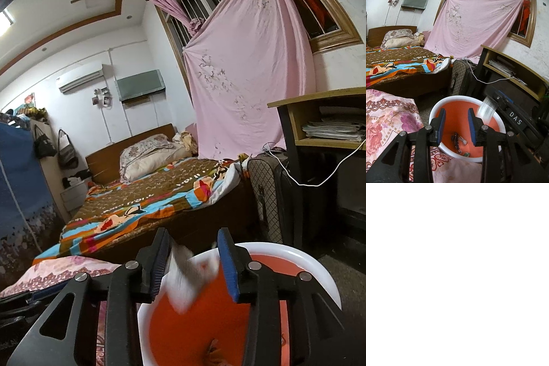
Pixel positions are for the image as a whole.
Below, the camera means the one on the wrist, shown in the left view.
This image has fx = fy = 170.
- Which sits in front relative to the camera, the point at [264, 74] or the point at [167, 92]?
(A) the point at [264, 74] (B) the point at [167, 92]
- A
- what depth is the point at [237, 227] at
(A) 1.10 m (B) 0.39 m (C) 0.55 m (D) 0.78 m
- D
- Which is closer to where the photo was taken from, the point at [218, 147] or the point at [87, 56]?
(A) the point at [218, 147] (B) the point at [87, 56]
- A
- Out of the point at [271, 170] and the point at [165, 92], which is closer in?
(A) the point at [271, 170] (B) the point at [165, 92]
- A
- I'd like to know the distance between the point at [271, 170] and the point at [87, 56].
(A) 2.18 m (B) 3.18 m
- B
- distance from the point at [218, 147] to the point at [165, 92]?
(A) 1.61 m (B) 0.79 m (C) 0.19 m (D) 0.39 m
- A
